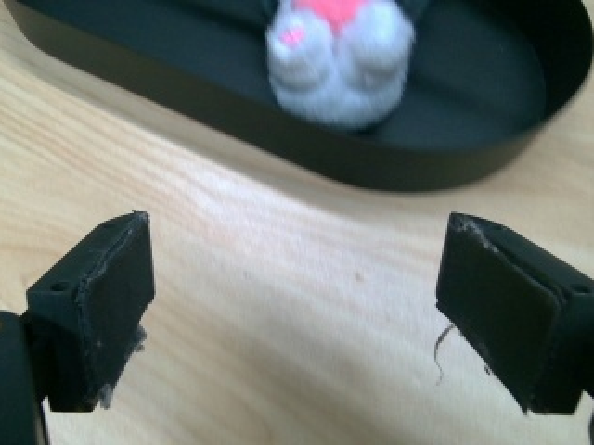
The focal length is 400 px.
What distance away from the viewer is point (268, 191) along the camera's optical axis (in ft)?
0.538

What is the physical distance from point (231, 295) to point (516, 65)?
176 millimetres

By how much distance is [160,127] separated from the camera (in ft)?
0.578

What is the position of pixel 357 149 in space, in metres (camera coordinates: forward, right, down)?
(0.147, 0.021, -0.026)

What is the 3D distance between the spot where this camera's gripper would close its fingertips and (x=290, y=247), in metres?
0.040

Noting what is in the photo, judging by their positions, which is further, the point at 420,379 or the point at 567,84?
the point at 567,84

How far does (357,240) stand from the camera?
0.513ft

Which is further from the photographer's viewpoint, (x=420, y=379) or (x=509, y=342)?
(x=420, y=379)

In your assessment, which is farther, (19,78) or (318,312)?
(19,78)

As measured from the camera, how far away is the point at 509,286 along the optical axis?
0.078 metres

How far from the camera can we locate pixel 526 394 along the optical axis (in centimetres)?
7.5

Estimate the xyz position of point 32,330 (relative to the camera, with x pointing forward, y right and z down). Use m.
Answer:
(0.062, -0.043, 0.018)

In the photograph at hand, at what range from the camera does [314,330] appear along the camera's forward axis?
139 mm

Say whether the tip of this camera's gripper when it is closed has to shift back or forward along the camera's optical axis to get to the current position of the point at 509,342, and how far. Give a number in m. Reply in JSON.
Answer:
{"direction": "back", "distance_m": 0.034}

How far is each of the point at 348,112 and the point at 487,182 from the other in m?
0.067

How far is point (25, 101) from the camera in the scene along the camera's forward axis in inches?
7.05

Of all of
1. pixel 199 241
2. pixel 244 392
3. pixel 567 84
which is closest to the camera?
pixel 244 392

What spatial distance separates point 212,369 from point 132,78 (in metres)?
0.130

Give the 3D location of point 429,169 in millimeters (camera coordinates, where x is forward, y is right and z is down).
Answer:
(152, 48, -19)

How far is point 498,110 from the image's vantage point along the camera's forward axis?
190 millimetres

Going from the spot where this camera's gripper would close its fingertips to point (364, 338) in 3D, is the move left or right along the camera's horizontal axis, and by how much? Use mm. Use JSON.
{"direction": "right", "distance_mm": 23}

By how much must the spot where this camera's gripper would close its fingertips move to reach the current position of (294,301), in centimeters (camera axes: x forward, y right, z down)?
(3.1, 0.0, 2.1)

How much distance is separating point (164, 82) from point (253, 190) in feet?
0.194

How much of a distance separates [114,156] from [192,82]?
0.047 metres

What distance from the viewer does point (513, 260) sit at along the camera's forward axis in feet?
0.255

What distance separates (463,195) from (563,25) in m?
0.096

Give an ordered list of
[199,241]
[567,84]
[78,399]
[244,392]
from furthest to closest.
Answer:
1. [567,84]
2. [199,241]
3. [244,392]
4. [78,399]
